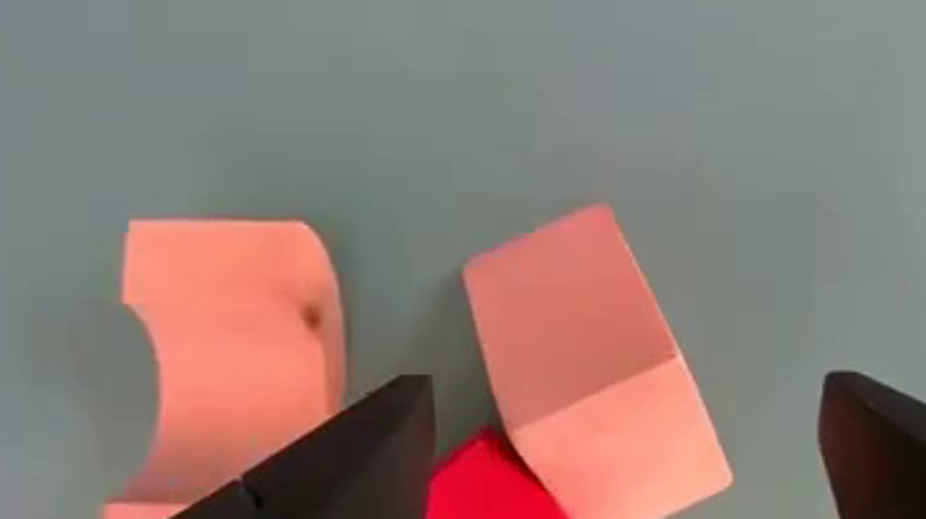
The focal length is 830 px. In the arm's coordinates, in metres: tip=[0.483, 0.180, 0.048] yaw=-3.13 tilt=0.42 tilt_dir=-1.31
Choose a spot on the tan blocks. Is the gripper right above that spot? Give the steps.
Tan blocks: at (593, 370)
Going straight down, the gripper lands at: (649, 403)
Gap right in the picture ~ -0.009 m
Gap up in the picture ~ 0.005 m
Picture right, in the arm's axes = (cos(yaw), sin(yaw)) = (cos(-3.13), sin(-3.13)) = (-1.000, -0.012)
Picture up, in the arm's axes = (-sin(yaw), cos(yaw)) = (0.012, -1.000)
Move = gap right * picture right + gap up * picture up = -0.009 * (-1.000, -0.012) + 0.005 * (0.012, -1.000) = (0.009, -0.005) m
Goal = tip + move = (0.483, 0.180) + (0.009, -0.005) = (0.492, 0.175) m
Length of the move = sqrt(0.009**2 + (-0.005)**2) = 0.010 m
Lined up (within 0.02 m)? 0.010 < 0.02, so yes
